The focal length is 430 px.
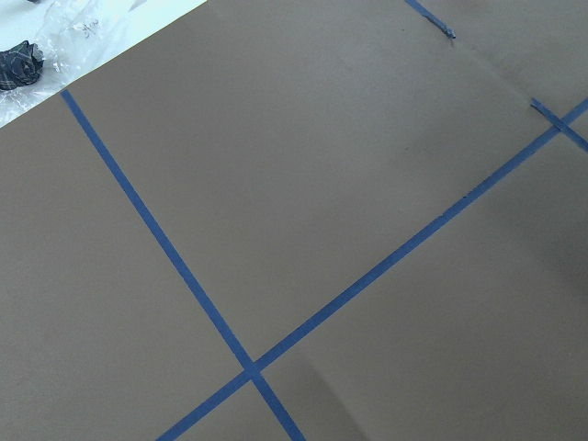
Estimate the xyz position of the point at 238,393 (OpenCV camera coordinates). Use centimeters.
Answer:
(-4.9, 15.1, 37.7)

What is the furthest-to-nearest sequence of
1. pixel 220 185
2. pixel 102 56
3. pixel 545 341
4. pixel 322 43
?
1. pixel 102 56
2. pixel 322 43
3. pixel 220 185
4. pixel 545 341

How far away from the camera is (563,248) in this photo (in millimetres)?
401

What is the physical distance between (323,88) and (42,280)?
359 millimetres

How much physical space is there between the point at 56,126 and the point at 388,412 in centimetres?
46.7

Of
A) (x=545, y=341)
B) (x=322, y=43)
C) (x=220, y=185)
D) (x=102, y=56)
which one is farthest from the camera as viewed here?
(x=102, y=56)

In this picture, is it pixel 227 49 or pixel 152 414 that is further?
pixel 227 49

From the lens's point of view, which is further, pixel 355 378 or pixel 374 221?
pixel 374 221

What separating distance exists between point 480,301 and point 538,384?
3.18 inches

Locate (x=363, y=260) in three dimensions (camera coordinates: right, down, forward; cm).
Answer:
(6.6, 3.6, 41.1)

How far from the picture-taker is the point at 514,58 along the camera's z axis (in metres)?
0.48

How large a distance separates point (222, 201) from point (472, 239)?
0.25 m

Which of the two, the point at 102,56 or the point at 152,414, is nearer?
the point at 152,414

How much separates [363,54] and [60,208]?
14.88 inches

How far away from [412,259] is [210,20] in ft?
1.25

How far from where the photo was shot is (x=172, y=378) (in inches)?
15.19

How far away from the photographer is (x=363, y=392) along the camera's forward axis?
0.37m

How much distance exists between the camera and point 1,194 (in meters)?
0.47

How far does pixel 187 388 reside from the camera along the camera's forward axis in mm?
382

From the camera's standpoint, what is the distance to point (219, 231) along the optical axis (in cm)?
43.3

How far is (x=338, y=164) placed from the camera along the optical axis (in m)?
0.45

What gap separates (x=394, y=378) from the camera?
372 mm

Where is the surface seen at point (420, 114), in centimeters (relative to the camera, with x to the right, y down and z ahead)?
(13.6, -11.8, 46.3)
